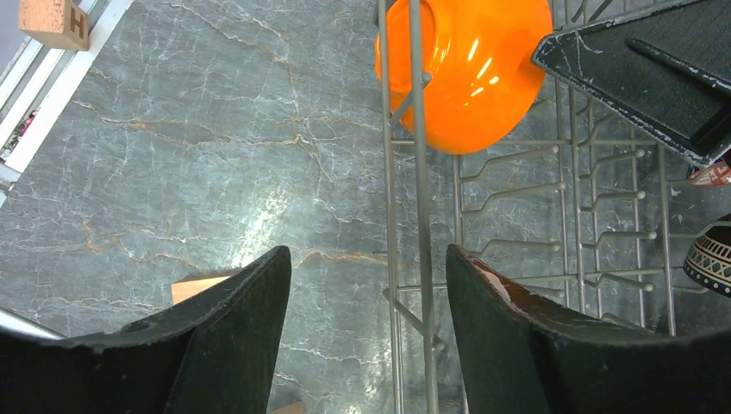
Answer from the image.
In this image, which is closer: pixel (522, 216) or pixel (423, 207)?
Closer: pixel (423, 207)
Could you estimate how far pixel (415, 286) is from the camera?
Roughly 30.9cm.
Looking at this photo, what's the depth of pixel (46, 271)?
Maybe 27.7cm.
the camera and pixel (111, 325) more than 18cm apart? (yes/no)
yes
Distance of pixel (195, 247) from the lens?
I'd estimate 29.2cm.
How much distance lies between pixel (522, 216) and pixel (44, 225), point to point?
38.6cm or so.
